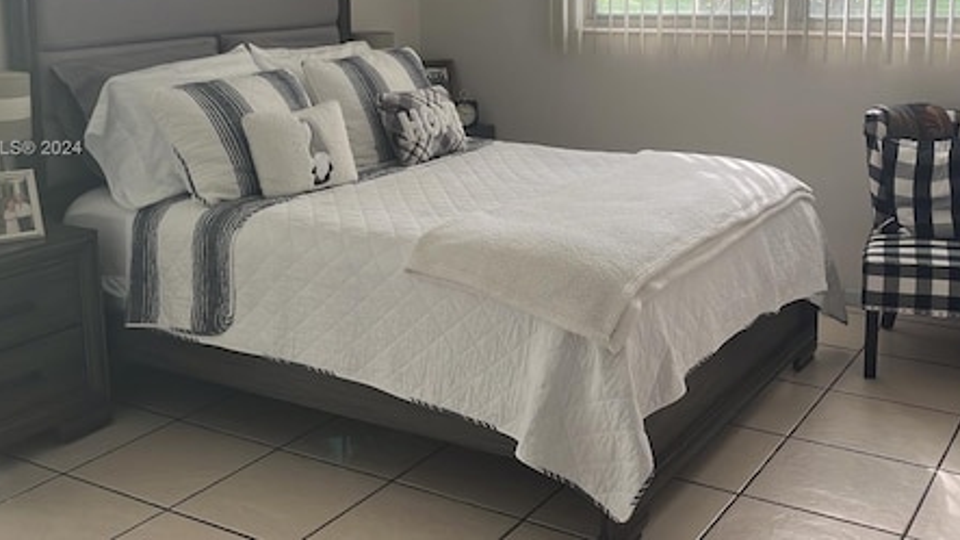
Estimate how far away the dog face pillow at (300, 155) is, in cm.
345.7
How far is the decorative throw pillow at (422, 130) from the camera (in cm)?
399.4
